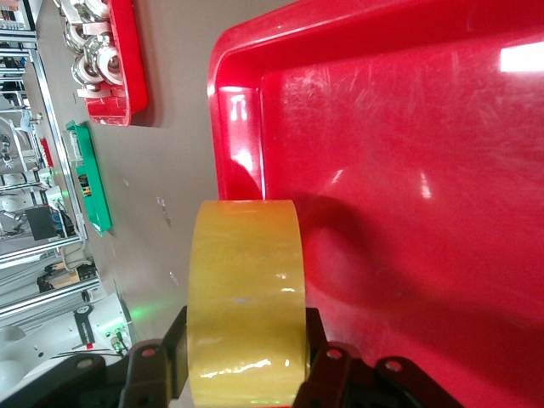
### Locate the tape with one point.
(246, 280)

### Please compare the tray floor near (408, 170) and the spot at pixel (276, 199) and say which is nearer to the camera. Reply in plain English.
Should be the tray floor near (408, 170).

